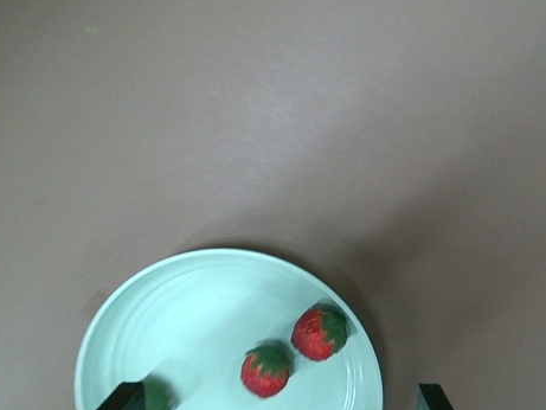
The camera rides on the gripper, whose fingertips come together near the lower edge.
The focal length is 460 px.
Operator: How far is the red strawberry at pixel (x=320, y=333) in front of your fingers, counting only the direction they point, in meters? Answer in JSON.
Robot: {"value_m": 0.110}
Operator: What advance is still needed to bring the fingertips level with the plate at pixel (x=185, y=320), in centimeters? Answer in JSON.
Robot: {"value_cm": 13.8}
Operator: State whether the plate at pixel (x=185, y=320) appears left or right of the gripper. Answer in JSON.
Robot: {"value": "left"}
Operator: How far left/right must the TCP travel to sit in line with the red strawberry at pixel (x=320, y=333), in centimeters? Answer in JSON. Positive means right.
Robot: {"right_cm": 1.5}
